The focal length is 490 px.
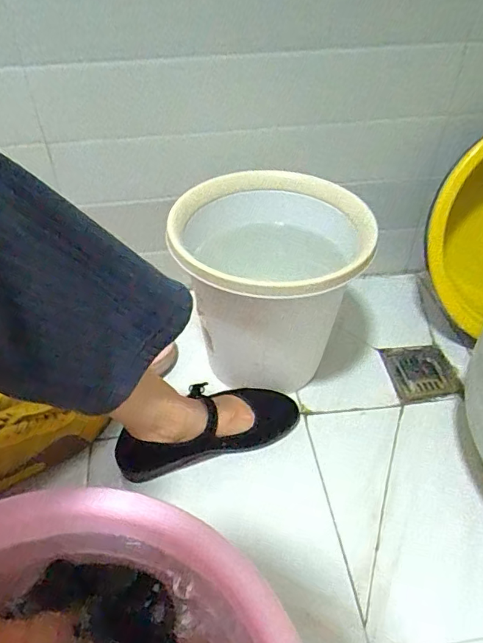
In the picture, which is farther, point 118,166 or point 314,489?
point 118,166

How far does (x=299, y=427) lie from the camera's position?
0.677 m

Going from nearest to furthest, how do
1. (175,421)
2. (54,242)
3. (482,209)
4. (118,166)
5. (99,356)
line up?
(54,242), (99,356), (175,421), (118,166), (482,209)

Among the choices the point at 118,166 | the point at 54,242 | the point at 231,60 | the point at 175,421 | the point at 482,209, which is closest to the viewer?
the point at 54,242

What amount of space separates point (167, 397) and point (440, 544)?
361 millimetres

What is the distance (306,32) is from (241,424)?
52.8 centimetres

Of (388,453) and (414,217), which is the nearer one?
(388,453)

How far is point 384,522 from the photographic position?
1.938 feet

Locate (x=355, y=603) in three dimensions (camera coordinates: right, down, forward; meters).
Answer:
(0.123, 0.304, 0.524)

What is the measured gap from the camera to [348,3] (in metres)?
0.531

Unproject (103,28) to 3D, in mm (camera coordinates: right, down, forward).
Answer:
(-148, -316, 525)

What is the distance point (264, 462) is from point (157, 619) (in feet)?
0.845

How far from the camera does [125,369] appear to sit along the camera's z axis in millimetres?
460

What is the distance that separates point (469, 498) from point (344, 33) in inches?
23.74

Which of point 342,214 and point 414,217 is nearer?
point 342,214

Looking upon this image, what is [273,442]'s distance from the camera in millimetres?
655

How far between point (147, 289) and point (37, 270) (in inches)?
3.62

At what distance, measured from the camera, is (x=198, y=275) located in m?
0.544

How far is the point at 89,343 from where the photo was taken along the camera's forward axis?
0.424 m

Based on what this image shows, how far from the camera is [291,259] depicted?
729mm

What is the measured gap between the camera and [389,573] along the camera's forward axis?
54.7 cm

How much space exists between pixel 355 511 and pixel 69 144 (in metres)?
0.606

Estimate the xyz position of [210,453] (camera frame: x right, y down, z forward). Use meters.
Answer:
(-0.040, 0.170, 0.626)
